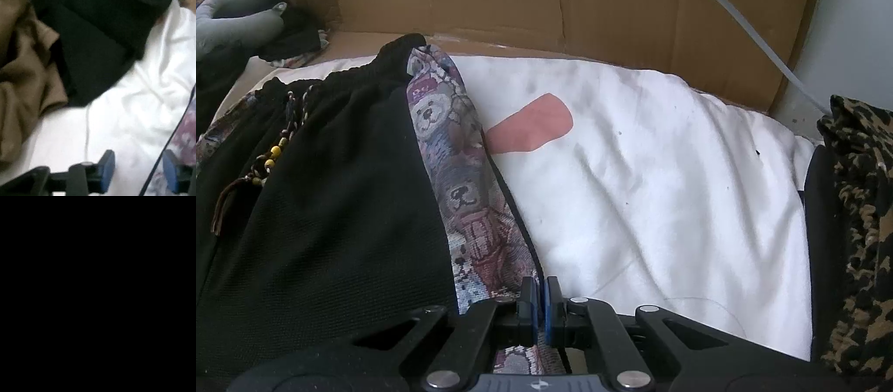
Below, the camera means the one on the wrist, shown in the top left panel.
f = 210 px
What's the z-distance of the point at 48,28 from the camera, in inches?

Approximately 8.1 in

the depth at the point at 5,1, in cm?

Approximately 16.9 cm

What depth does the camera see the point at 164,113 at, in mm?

Approximately 199 mm

